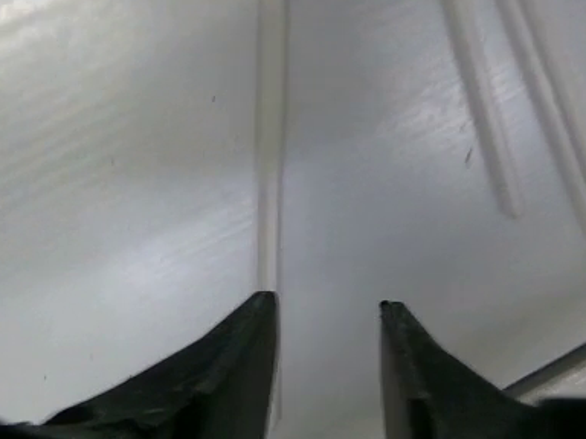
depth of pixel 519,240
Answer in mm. Pixel 519,240 sits about 224 millimeters away.
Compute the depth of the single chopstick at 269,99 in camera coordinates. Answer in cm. Roughly 18.7 centimeters from the viewpoint.
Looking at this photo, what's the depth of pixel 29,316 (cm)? It's about 19.9 centimeters away.
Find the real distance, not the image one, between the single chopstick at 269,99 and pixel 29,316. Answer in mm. ~103 millimeters
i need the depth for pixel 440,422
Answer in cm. Its depth is about 6.9 centimeters.
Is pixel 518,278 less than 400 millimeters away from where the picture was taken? Yes.
